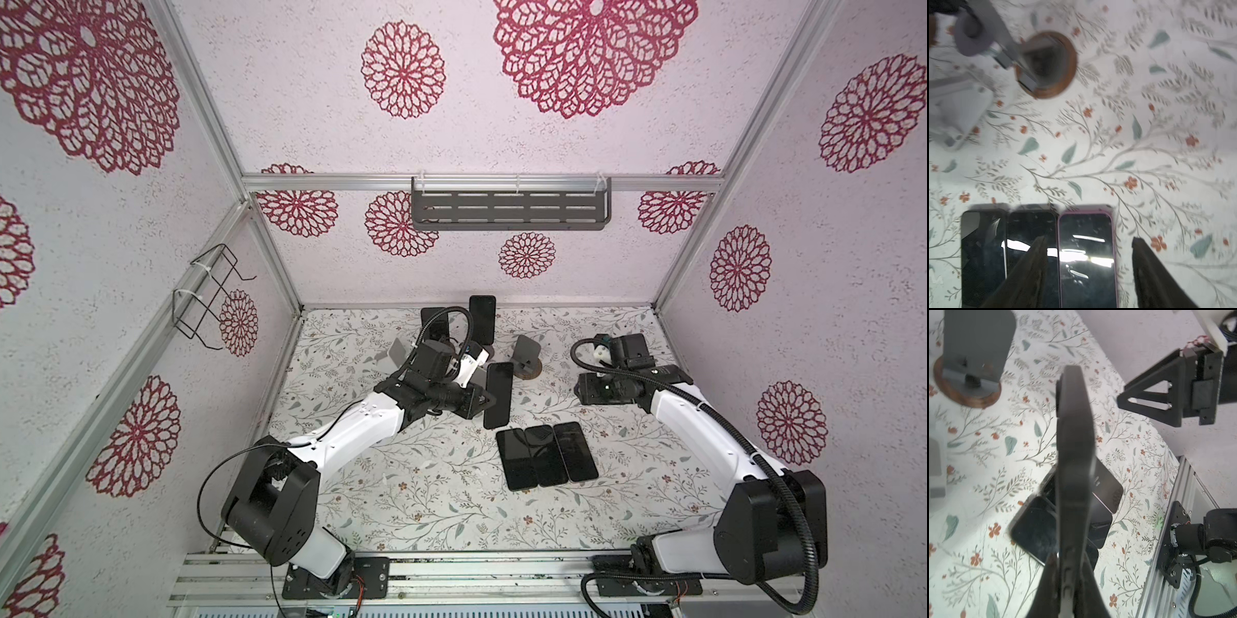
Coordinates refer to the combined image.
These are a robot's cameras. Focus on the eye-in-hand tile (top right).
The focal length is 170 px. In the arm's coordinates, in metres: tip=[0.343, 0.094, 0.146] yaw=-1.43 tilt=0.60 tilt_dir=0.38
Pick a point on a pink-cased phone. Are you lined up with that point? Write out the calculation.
Pink-cased phone: pixel (1086, 266)
Going straight down, the gripper lands at: (1104, 202)
Offset right in the image ≈ -0.022 m
Offset up in the image ≈ -0.072 m
Image right, in the arm's axes = (cos(yaw), sin(yaw)) = (cos(-1.43), sin(-1.43)) = (0.140, -0.990)
Image up, in the arm's axes = (-sin(yaw), cos(yaw)) = (0.990, 0.140)
Move = offset right × image right + offset up × image up = -0.022 × (0.140, -0.990) + (-0.072) × (0.990, 0.140) = (-0.074, 0.012) m
Target = tip + move = (0.343, 0.094) + (-0.074, 0.012) = (0.269, 0.106) m
Distance to move = √((-0.074)² + 0.012²) = 0.075 m
Lined up (within 0.02 m)? 0.075 ≥ 0.02, so no
